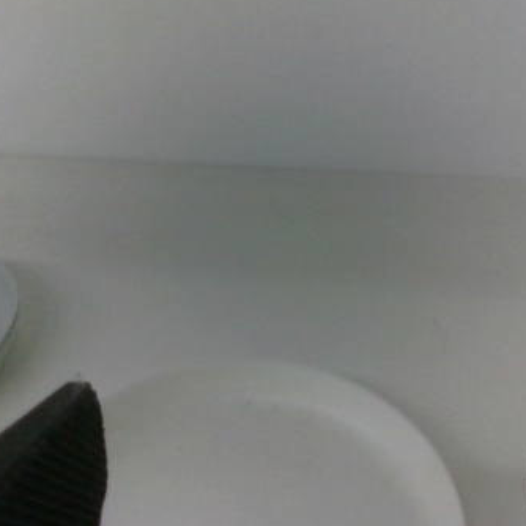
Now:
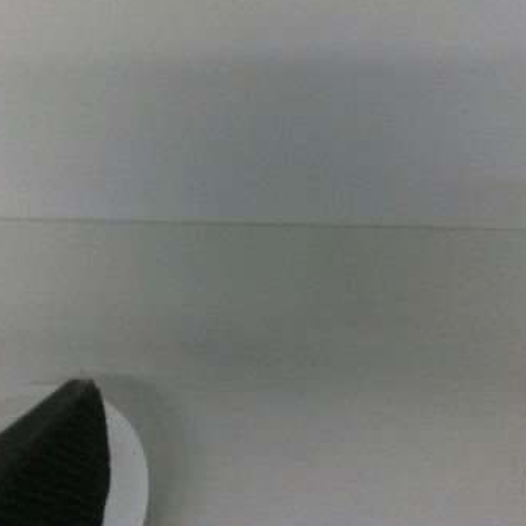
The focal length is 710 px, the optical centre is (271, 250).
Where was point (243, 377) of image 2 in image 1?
[157, 254]
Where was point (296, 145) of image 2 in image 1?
[235, 54]
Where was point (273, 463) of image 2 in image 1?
[178, 315]
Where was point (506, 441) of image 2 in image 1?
[442, 309]
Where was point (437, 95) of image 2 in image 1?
out of view
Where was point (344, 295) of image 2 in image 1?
[276, 206]
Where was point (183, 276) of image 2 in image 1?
[106, 188]
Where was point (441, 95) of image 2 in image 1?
out of view
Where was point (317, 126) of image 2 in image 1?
[256, 32]
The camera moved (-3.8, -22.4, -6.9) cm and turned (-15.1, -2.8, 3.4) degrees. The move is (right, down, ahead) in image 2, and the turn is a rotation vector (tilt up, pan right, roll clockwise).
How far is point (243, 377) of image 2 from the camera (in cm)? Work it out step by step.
In image 1: (157, 254)
Lens distortion: small
With the camera's turn undone = (157, 254) rotated by (15.1, 2.8, -3.4) degrees = (184, 69)
Shift in y = 69 − 377 = -308 px
Pixels from centre = 69 − 250 = -181 px
Depth = (focal length × move down − pixels from centre × move ahead) ÷ shift = (710 × (-22.4) − (-181) × (-6.9)) ÷ (-308) = (-15904 − 1248.9) ÷ (-308) = -17152.9 ÷ (-308) = 55.7 cm
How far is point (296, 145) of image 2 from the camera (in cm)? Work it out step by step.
In image 1: (235, 54)
Lens distortion: small
With the camera's turn undone = (235, 54) rotated by (15.1, 2.8, -3.4) degrees = (249, -166)
Shift in y = -166 − 145 = -311 px
Pixels from centre = -166 − 250 = -416 px
Depth = (focal length × move down − pixels from centre × move ahead) ÷ shift = (710 × (-22.4) − (-416) × (-6.9)) ÷ (-311) = (-15904 − 2870.4) ÷ (-311) = -18774.4 ÷ (-311) = 60.4 cm
